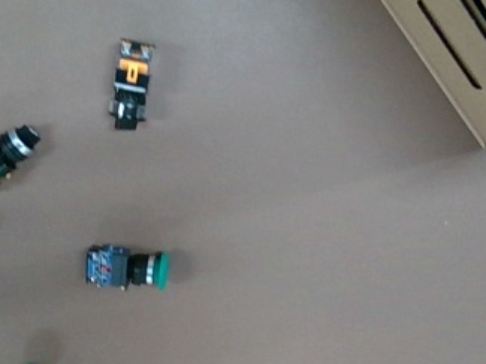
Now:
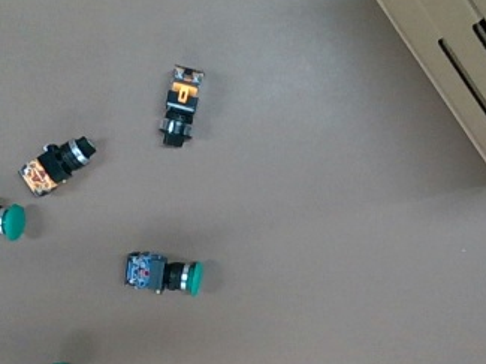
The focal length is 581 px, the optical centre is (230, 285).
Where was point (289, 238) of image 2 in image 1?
[260, 221]
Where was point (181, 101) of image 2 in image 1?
[131, 80]
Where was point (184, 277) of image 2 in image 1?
[150, 271]
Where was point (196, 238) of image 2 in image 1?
[159, 227]
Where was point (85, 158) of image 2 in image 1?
[29, 148]
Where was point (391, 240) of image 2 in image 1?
[369, 216]
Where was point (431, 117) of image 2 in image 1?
[409, 81]
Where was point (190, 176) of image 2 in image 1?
[148, 160]
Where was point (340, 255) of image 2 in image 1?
[315, 235]
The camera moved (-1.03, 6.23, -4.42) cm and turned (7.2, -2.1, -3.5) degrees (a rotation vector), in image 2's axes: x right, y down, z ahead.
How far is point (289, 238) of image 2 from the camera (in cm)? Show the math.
In image 1: (260, 221)
Lens distortion: small
Corrected for the turn = (260, 221) rotated by (-7.2, 2.1, 3.5) degrees = (283, 297)
Shift in y = 297 - 238 = 59 px
Pixels from centre = 297 - 285 = 12 px
Depth = (focal length · move down - pixels from centre · move ahead) / shift = (581 · 6.23 - 12 · (-4.42)) / 59 = (3619.63 - (-53.04)) / 59 = 3672.67 / 59 = 62.2 cm
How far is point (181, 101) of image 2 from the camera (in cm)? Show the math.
In image 1: (131, 80)
Lens distortion: small
Corrected for the turn = (131, 80) rotated by (-7.2, 2.1, 3.5) degrees = (166, 155)
Shift in y = 155 - 101 = 54 px
Pixels from centre = 155 - 285 = -130 px
Depth = (focal length · move down - pixels from centre · move ahead) / shift = (581 · 6.23 - (-130) · (-4.42)) / 54 = (3619.63 - 574.6) / 54 = 3045.03 / 54 = 56.4 cm
